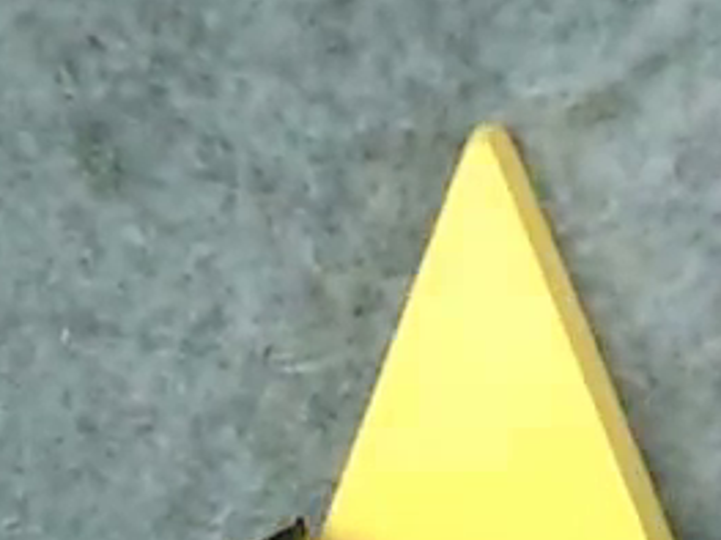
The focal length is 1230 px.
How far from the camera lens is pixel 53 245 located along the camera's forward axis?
0.100 m

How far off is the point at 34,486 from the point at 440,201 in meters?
0.043

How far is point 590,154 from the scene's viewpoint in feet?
0.314

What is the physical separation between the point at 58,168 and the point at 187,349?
18 millimetres

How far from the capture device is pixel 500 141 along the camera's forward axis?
0.095 metres

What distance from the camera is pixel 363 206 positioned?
0.098 meters

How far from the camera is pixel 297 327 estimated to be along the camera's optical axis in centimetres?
10.1

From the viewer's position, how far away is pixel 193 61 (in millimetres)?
95

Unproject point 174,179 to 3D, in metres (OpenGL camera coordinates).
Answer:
(-0.015, 0.007, -0.098)

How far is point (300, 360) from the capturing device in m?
0.102

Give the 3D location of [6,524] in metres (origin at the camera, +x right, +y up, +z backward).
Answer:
(-0.031, -0.022, -0.108)

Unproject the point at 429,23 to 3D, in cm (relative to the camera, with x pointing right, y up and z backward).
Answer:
(0.5, 1.8, -9.3)

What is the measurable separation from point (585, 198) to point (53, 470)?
0.050 m

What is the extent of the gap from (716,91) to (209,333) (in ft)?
0.144

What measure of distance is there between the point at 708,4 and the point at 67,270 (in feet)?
0.175

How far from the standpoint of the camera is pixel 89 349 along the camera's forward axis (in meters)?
0.103

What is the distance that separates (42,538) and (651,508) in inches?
2.09

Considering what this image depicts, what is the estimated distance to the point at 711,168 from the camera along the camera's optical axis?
0.313 feet
